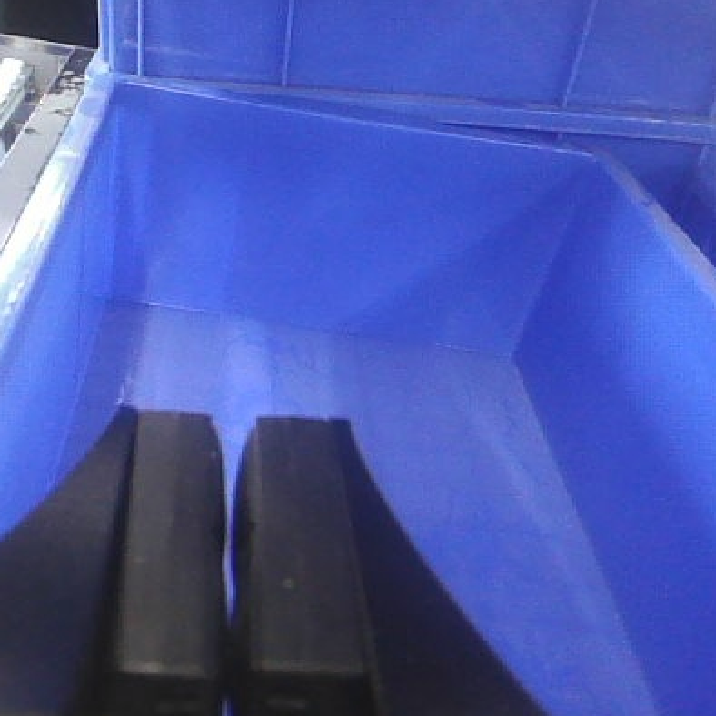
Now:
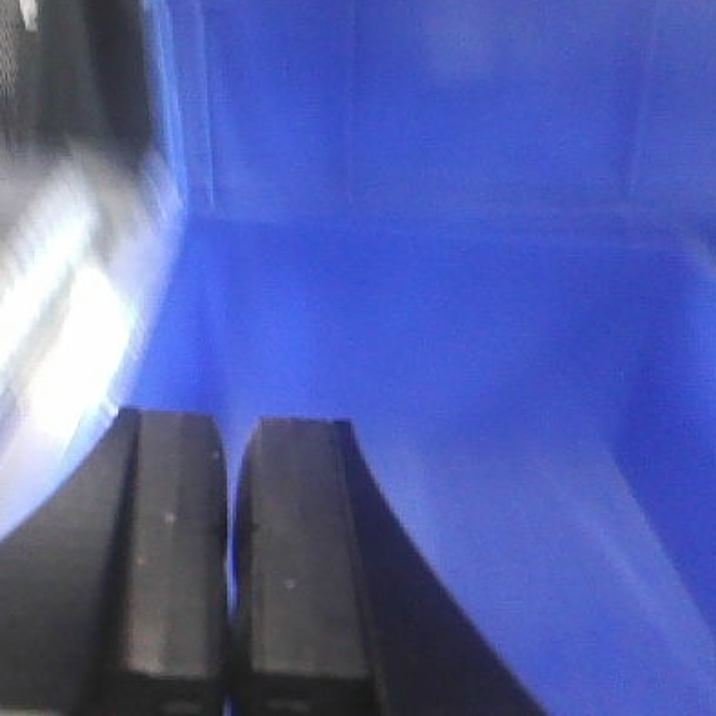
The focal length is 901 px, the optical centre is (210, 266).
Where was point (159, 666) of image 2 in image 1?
moved
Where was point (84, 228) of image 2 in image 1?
[7, 88]
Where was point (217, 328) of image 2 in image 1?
[136, 204]
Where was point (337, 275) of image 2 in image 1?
[264, 160]
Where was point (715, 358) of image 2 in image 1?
[623, 274]
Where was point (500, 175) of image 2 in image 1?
[440, 69]
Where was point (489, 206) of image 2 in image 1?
[425, 100]
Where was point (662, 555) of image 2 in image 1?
[546, 455]
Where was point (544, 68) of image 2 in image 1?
out of view
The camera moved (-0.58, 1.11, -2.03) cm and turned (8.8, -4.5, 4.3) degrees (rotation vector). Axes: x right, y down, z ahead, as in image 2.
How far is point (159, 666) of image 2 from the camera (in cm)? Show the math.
Match in image 1: it moved, so can't triangulate
Depth by eye ≈ 7.9 cm
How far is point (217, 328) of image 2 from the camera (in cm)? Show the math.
Match in image 1: (136, 204)
Lens distortion: small
With the camera's turn undone = (136, 204) rotated by (-8.8, 4.5, -4.3) degrees = (208, 346)
Disparity in y = 346 - 328 = 18 px
Pixels from centre = 346 - 266 = 80 px
Depth = (focal length · move down - pixels from centre · move ahead) / disparity = (901 · 1.11 - 80 · (-2.03)) / 18 = (1000.11 - (-162.4)) / 18 = 1162.51 / 18 = 64.6 cm
